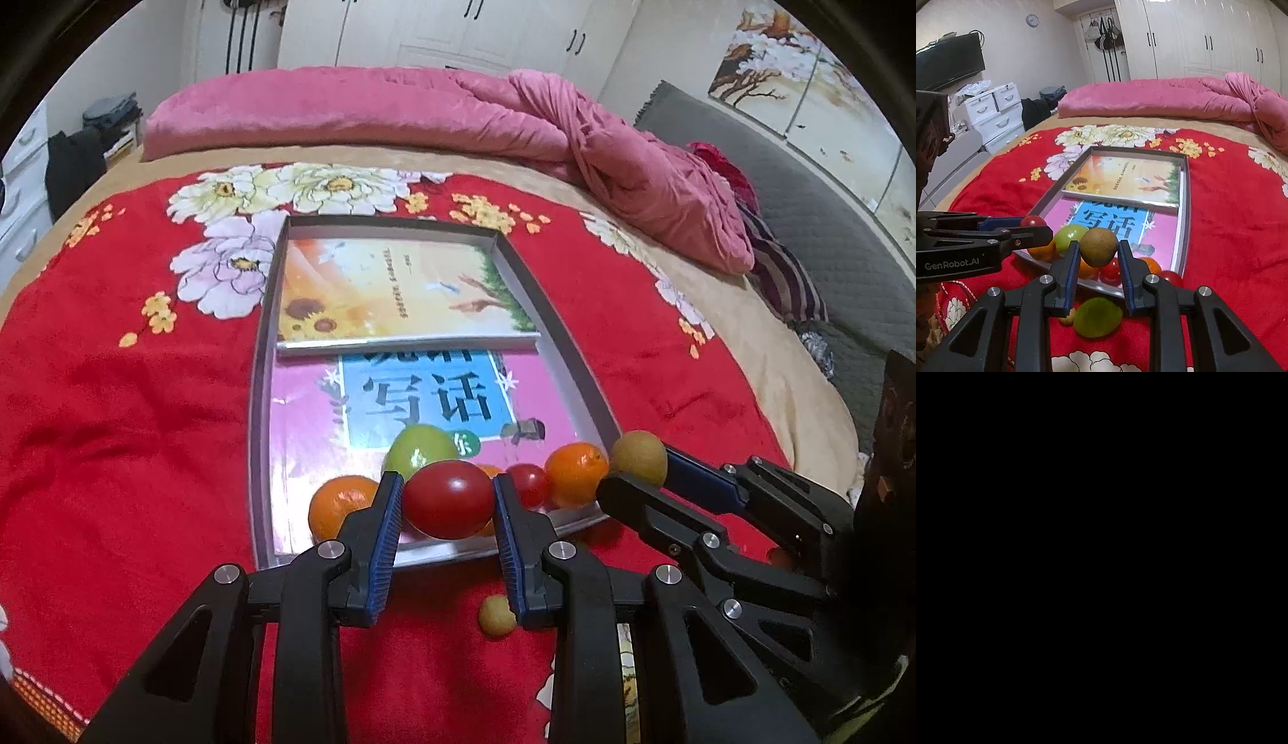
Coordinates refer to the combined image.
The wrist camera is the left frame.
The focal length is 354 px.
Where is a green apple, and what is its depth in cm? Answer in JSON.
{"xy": [422, 450], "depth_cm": 16.9}
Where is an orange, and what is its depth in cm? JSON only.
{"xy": [338, 504], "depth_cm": 14.5}
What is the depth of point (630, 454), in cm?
11.9
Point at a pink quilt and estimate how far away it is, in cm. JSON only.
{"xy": [458, 114], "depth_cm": 54.1}
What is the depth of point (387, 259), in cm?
30.0
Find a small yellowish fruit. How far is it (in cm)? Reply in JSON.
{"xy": [496, 615], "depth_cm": 15.8}
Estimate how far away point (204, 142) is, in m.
0.40
